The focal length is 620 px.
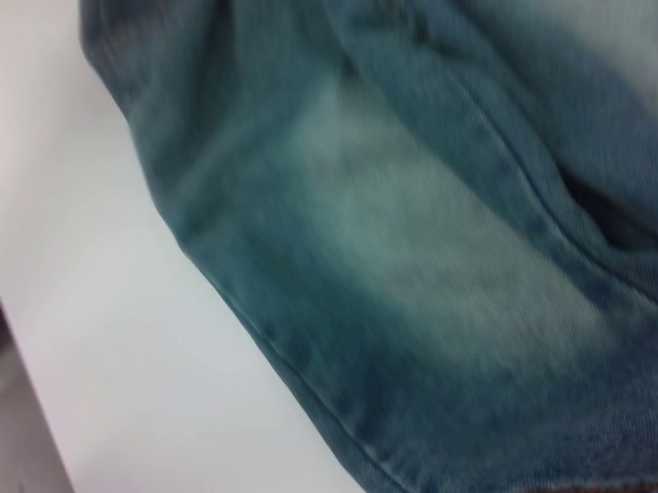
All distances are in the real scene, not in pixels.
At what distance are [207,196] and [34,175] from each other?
165 mm

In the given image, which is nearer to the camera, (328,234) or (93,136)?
(328,234)

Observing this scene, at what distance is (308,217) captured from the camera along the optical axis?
1.017 ft

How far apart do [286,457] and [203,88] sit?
22.2 centimetres

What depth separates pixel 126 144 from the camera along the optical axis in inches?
15.77

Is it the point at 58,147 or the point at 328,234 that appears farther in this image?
the point at 58,147

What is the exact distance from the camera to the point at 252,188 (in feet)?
1.095

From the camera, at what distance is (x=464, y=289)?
0.259m

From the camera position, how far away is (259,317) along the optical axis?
0.299 m

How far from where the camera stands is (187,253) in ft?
1.103

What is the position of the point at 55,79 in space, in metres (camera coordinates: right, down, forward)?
(-0.208, -0.125, 0.466)

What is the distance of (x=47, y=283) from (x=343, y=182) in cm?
20.4

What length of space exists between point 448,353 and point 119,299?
0.195 m

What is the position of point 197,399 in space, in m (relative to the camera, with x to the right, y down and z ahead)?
(-0.067, 0.073, 0.302)

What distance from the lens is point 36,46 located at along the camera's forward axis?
1.629ft

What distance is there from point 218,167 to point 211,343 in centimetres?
9.9

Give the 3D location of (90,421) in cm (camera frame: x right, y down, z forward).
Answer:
(-12.7, 9.1, 32.7)

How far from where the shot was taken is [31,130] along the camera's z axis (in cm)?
45.6

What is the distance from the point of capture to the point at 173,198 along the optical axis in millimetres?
352

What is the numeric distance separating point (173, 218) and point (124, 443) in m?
0.120
